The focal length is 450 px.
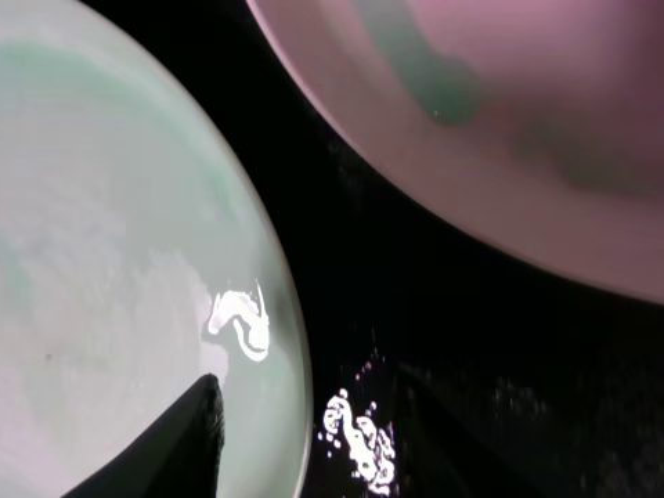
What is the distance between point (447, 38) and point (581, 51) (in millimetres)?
25

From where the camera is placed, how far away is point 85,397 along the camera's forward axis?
13.6 centimetres

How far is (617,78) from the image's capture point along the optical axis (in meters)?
0.088

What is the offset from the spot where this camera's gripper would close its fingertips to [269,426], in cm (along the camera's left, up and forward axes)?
(1.0, -1.5, 2.9)

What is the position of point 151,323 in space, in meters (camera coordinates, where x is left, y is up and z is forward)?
(0.052, -0.021, 0.125)

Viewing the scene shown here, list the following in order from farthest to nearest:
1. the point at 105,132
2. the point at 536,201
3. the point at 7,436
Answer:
1. the point at 7,436
2. the point at 105,132
3. the point at 536,201

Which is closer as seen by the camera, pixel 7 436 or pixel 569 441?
pixel 569 441

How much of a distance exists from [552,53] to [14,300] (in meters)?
0.160

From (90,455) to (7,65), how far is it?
0.121 metres

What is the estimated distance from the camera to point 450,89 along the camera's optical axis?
0.308 ft

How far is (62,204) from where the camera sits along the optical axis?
0.123 metres

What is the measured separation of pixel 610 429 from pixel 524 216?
56 mm

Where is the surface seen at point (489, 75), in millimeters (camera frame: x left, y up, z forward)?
(-31, 35, 92)

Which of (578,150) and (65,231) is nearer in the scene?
(578,150)

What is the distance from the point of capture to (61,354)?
0.442 feet

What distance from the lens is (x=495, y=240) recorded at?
0.082 metres

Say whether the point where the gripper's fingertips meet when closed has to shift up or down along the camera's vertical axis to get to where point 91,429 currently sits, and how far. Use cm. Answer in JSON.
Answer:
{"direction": "down", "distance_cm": 2.4}

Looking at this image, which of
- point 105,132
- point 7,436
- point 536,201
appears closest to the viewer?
point 536,201

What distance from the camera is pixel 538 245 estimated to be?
0.267 feet

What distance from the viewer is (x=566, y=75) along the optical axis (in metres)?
0.089

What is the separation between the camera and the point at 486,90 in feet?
0.304

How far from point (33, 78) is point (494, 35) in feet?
0.382

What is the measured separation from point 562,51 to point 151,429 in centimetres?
10.0

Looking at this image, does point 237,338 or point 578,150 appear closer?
point 578,150

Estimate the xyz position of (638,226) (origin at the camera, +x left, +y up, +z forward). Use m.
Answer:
(-0.057, 0.004, 0.087)

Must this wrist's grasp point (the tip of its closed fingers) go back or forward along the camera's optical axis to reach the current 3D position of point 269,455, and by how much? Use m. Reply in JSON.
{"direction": "forward", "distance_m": 0.031}

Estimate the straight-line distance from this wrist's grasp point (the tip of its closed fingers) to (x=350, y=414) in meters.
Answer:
0.029
